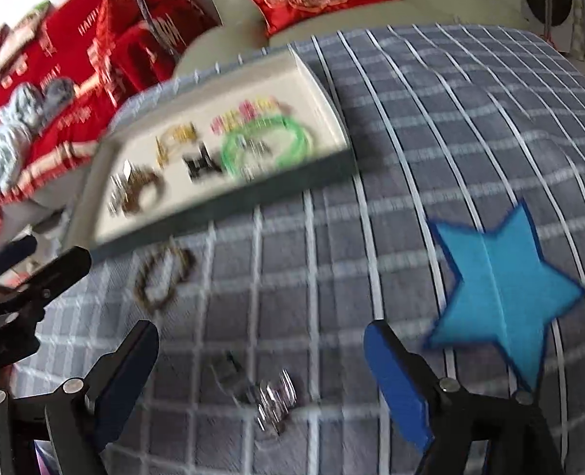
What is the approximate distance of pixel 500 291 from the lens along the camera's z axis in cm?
14.8

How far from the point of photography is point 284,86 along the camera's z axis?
313mm

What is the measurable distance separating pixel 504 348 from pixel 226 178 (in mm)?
248

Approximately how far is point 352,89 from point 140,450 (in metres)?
0.370

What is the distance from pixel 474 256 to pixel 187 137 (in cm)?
29.2

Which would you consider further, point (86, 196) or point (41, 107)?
point (41, 107)

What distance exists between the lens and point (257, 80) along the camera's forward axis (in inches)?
13.12

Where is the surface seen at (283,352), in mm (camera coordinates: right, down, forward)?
(-4, 68, 167)

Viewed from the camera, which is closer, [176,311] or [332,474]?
[332,474]

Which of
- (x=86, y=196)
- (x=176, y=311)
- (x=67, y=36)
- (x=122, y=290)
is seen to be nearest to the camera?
(x=176, y=311)

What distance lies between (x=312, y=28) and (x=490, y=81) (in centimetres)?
54.8

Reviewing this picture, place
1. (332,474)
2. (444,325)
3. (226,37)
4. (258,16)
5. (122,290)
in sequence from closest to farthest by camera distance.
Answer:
(332,474) < (444,325) < (122,290) < (226,37) < (258,16)

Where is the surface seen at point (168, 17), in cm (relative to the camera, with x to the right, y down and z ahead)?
(-46.6, -90.2, 88.1)

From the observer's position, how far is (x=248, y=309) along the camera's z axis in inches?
7.39

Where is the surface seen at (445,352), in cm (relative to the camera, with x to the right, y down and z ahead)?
(8.7, 6.2, 14.2)

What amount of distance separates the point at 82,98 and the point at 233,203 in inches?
49.29

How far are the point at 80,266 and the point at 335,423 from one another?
0.556ft

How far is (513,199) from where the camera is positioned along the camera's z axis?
172 millimetres

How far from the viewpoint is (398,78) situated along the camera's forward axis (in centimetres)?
27.2

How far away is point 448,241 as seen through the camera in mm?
174

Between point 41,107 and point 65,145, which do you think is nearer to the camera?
point 65,145

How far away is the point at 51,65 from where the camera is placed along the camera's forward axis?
1.007 meters

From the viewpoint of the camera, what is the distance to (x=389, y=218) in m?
0.194
